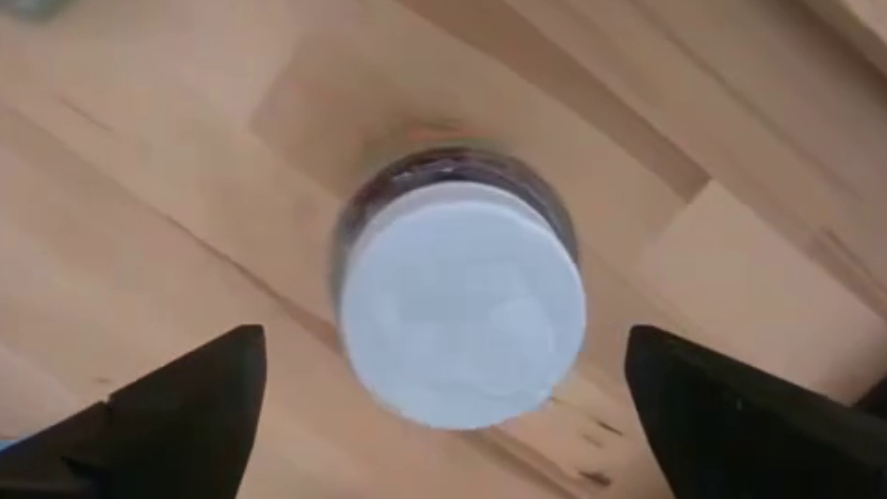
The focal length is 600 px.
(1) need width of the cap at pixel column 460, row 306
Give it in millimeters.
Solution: 49 millimetres
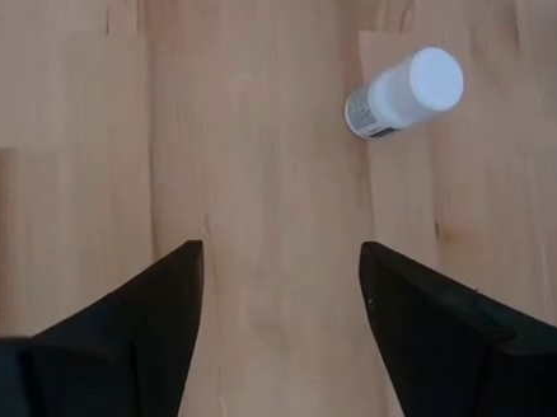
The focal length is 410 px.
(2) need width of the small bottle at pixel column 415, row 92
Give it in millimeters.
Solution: 32 millimetres
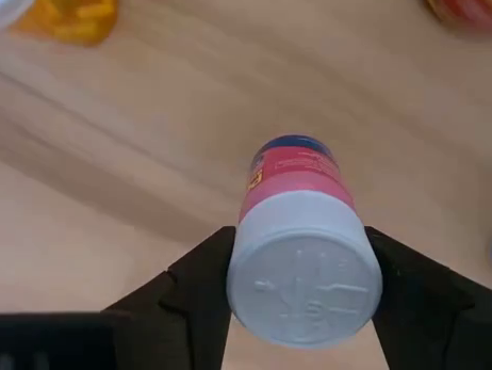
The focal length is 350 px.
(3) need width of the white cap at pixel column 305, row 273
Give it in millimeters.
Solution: 35 millimetres
